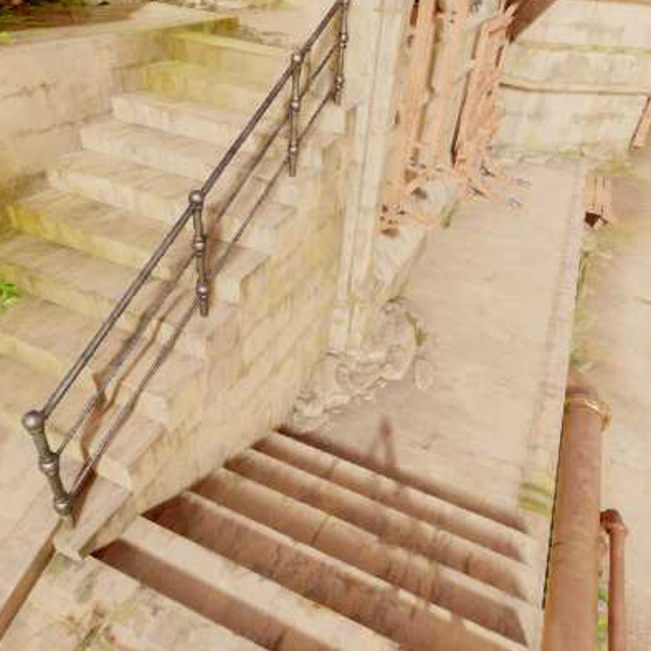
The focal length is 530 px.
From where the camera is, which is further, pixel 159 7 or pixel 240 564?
pixel 159 7

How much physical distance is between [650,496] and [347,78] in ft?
23.6

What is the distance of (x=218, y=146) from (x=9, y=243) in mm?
2049

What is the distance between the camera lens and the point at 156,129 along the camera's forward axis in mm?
5384

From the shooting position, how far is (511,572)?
4.49m

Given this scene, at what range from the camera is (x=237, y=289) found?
4143 millimetres

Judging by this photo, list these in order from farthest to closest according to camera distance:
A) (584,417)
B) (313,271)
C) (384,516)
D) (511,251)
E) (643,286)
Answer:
(643,286) > (511,251) > (584,417) > (313,271) > (384,516)

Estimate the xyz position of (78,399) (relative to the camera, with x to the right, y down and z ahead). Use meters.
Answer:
(-1.78, 0.53, 3.94)

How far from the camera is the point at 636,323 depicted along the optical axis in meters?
10.2

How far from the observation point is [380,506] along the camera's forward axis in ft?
16.1

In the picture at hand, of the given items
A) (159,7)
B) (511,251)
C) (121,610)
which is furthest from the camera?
(511,251)

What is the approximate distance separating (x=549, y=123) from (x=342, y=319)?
1121 centimetres

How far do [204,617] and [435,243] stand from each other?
813 centimetres

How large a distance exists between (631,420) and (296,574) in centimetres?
710

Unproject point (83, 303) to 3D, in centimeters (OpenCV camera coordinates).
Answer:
(-190, -18, 427)

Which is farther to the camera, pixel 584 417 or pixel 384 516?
pixel 584 417

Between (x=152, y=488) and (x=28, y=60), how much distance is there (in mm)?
3712

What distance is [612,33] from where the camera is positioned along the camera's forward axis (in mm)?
13208

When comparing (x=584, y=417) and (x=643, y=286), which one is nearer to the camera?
(x=584, y=417)

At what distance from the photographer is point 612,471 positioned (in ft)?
26.0

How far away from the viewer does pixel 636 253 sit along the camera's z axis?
38.8 feet

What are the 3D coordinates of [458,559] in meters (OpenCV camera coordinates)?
(1.15, 2.00, 4.56)

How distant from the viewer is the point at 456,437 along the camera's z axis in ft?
20.4
